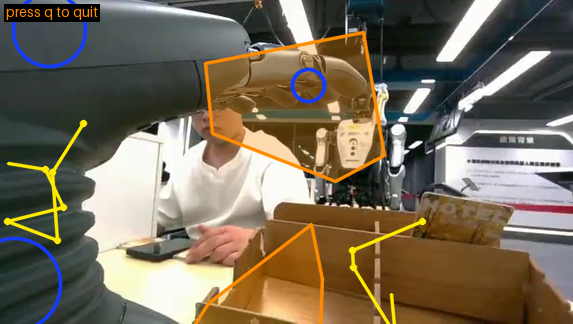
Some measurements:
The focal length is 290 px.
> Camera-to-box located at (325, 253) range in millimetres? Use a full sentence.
In camera coordinates, the box located at (325, 253) has a depth of 238 millimeters.
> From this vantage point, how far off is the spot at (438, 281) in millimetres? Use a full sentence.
The z-distance from the camera to the spot at (438, 281) is 207 millimeters.
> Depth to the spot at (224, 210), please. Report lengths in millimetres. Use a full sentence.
The distance from the camera to the spot at (224, 210) comes out to 929 millimeters.
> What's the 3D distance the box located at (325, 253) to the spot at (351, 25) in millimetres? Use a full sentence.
The actual distance between the box located at (325, 253) and the spot at (351, 25) is close to 2070 millimeters.
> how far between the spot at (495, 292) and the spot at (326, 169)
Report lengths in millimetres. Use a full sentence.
Measured in 3D, the distance from the spot at (495, 292) to the spot at (326, 169) is 2043 millimeters.
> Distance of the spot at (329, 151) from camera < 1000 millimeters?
no
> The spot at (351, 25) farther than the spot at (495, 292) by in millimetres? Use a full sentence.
The depth of the spot at (351, 25) exceeds that of the spot at (495, 292) by 1795 millimeters.
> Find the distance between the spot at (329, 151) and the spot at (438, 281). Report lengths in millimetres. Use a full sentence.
The distance separating the spot at (329, 151) and the spot at (438, 281) is roughly 1995 millimeters.
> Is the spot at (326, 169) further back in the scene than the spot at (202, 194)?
yes
